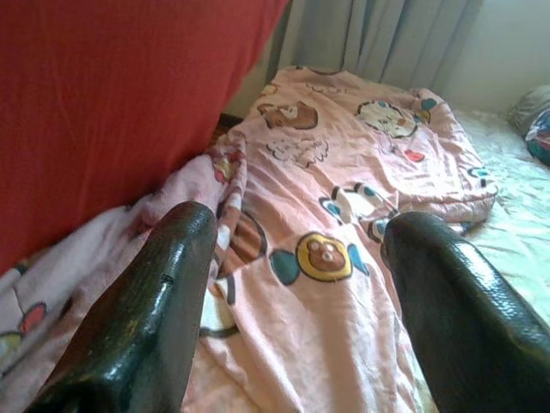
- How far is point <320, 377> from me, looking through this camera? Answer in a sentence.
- I'd say 361 millimeters.
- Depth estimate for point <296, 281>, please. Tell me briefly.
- 426 millimeters or so.
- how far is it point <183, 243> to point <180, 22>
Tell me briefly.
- Roughly 317 millimeters.
